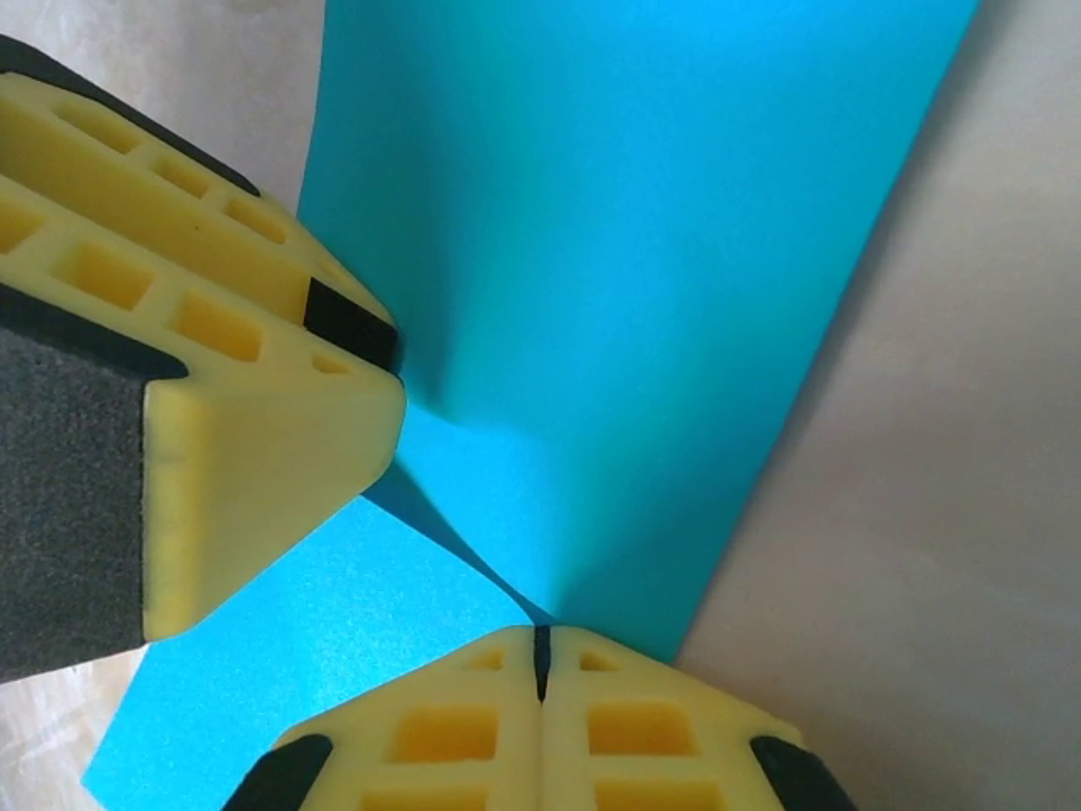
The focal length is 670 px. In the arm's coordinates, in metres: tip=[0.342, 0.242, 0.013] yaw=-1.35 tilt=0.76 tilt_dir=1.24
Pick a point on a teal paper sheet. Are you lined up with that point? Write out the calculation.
Teal paper sheet: at (605, 206)
Going straight down, the gripper lands at: (560, 654)
Error right in the picture ~ 0.008 m
Error up in the picture ~ 0.062 m
Picture right, in the arm's axes = (cos(yaw), sin(yaw)) = (cos(-1.35), sin(-1.35)) = (0.219, -0.976)
Picture up, in the arm's axes = (-sin(yaw), cos(yaw)) = (0.976, 0.219)
Move = error right * picture right + error up * picture up = 0.008 * (0.219, -0.976) + 0.062 * (0.976, 0.219) = (0.062, 0.006) m
Goal = tip + move = (0.342, 0.242) + (0.062, 0.006) = (0.404, 0.248) m
Distance to move = sqrt(0.062**2 + 0.006**2) = 0.062 m
Lined up (within 0.02 m)? 0.062 >= 0.02, so no
